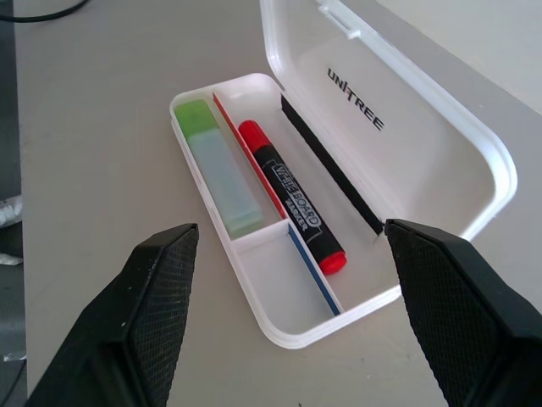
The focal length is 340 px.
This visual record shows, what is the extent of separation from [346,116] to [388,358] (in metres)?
0.135

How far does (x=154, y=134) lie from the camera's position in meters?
0.260

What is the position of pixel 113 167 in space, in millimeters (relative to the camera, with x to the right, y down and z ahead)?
(-114, -26, 242)

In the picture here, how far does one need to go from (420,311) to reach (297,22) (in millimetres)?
179

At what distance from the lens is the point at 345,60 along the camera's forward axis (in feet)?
0.552

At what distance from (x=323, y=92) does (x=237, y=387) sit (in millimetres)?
176

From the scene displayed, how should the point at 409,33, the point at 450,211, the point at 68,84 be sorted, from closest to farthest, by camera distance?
the point at 450,211 < the point at 68,84 < the point at 409,33

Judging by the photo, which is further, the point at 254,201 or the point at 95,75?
the point at 95,75

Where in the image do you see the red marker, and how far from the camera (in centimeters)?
(291, 199), 20.4 centimeters

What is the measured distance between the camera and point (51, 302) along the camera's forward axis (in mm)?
189

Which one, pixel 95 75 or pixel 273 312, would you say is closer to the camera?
pixel 273 312

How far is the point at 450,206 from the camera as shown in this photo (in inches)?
5.50

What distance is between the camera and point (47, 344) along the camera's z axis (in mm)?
176

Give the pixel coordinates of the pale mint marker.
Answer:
[215, 170]

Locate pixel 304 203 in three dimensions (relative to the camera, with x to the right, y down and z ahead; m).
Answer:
(0.022, 0.001, 0.202)

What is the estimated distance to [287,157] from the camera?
24.5 cm

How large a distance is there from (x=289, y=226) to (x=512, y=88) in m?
0.255

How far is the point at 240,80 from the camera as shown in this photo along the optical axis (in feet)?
0.872

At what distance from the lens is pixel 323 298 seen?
187 millimetres

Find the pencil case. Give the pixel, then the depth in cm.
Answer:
(399, 144), 16.0 cm
